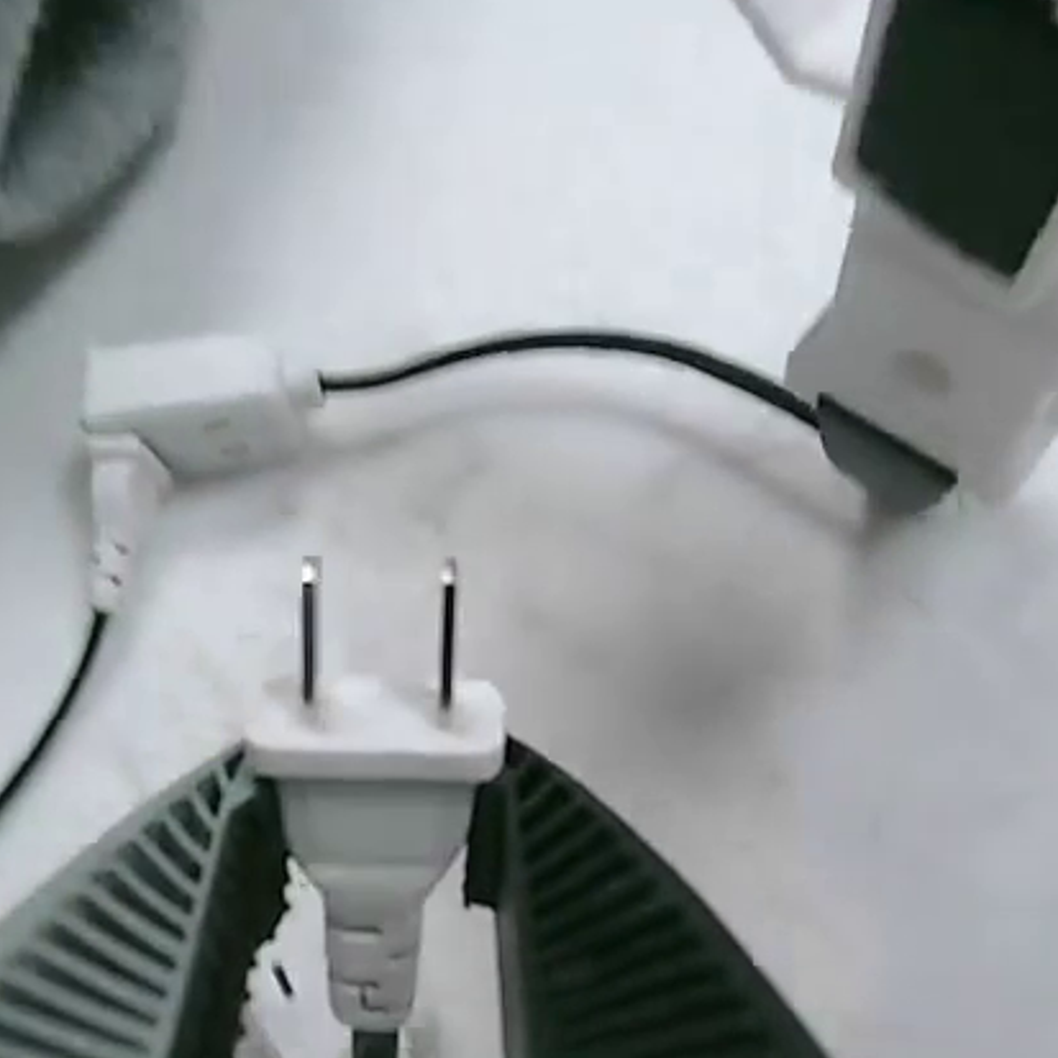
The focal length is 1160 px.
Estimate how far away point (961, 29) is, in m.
0.122
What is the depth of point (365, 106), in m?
0.288
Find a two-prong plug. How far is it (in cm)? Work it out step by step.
Pixel: (375, 762)
Endpoints: (246, 743), (467, 819)
Span in the image = sqrt((467 - 246)**2 + (819 - 743)**2) = 234 px
Real span ~ 2.4 cm
Depth = focal length * real span / span in the image = 1160 * 2.4 / 234 = 11.9 cm
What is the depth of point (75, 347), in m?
0.276
